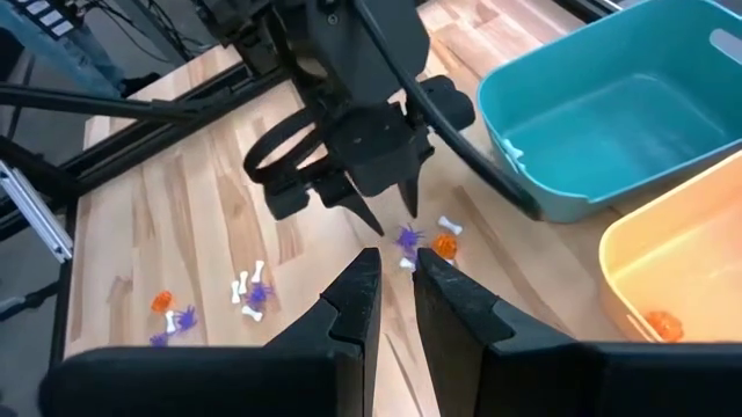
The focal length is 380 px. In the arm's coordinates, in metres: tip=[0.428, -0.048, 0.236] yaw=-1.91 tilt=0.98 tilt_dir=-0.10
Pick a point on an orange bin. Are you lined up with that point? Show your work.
Orange bin: at (670, 247)
Going straight down, the gripper lands at: (483, 383)
Offset right in the picture ≈ 0.159 m
Offset up in the picture ≈ 0.089 m
Picture right, in the arm's axes = (cos(yaw), sin(yaw)) = (cos(-1.91), sin(-1.91)) = (-0.333, -0.943)
Picture up, in the arm's axes = (-sin(yaw), cos(yaw)) = (0.943, -0.333)
Move = offset right × picture right + offset up × picture up = 0.159 × (-0.333, -0.943) + 0.089 × (0.943, -0.333) = (0.031, -0.180) m
Target = tip + move = (0.428, -0.048) + (0.031, -0.180) = (0.459, -0.228) m
Length of the move = √(0.031² + (-0.180)²) = 0.183 m
Lined up (within 0.02 m)? 0.183 ≥ 0.02, so no
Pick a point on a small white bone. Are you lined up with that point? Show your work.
Small white bone: at (444, 221)
Going straight down, the gripper lands at: (483, 383)
Offset right in the picture ≈ -0.013 m
Offset up in the picture ≈ 0.146 m
Picture right, in the arm's axes = (cos(yaw), sin(yaw)) = (cos(-1.91), sin(-1.91)) = (-0.333, -0.943)
Picture up, in the arm's axes = (-sin(yaw), cos(yaw)) = (0.943, -0.333)
Move = offset right × picture right + offset up × picture up = -0.013 × (-0.333, -0.943) + 0.146 × (0.943, -0.333) = (0.142, -0.036) m
Target = tip + move = (0.428, -0.048) + (0.142, -0.036) = (0.570, -0.084) m
Length of the move = √(0.142² + (-0.036)²) = 0.146 m
Lined up (within 0.02 m)? 0.146 ≥ 0.02, so no
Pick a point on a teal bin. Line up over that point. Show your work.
Teal bin: at (611, 109)
Going straight down, the gripper lands at: (483, 383)
Offset right in the picture ≈ 0.164 m
Offset up in the picture ≈ 0.237 m
Picture right, in the arm's axes = (cos(yaw), sin(yaw)) = (cos(-1.91), sin(-1.91)) = (-0.333, -0.943)
Picture up, in the arm's axes = (-sin(yaw), cos(yaw)) = (0.943, -0.333)
Move = offset right × picture right + offset up × picture up = 0.164 × (-0.333, -0.943) + 0.237 × (0.943, -0.333) = (0.169, -0.234) m
Target = tip + move = (0.428, -0.048) + (0.169, -0.234) = (0.597, -0.282) m
Length of the move = √(0.169² + (-0.234)²) = 0.289 m
Lined up before the move (within 0.02 m)? 0.289 ≥ 0.02, so no
